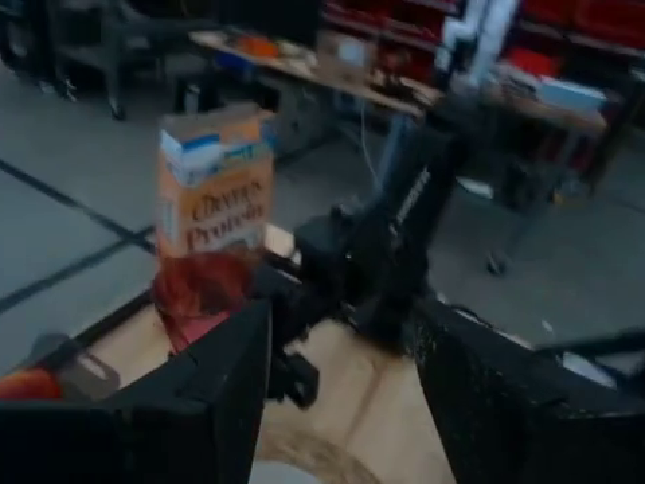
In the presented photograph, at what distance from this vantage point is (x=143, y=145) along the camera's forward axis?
3.302 m

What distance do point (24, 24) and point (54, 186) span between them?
6.474ft

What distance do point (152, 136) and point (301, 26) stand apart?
1.468 meters

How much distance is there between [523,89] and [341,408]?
7.782 feet

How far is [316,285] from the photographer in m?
0.492

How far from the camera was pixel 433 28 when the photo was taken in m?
4.129

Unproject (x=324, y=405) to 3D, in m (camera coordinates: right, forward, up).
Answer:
(0.002, 0.646, -0.244)

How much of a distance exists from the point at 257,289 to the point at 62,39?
418.1 cm

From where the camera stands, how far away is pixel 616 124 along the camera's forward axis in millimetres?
4042

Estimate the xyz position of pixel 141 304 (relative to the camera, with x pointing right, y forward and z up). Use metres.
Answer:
(-0.306, 0.724, -0.106)

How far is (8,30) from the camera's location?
372.8cm

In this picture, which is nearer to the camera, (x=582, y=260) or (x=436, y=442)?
(x=436, y=442)

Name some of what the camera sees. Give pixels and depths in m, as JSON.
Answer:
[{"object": "box", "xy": [215, 182], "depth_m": 0.586}]

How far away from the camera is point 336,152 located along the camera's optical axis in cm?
397.8

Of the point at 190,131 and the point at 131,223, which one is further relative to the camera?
the point at 131,223

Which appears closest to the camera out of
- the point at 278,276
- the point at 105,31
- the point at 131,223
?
the point at 278,276

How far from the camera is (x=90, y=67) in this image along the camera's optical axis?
387.3 centimetres

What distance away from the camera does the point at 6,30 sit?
12.202ft
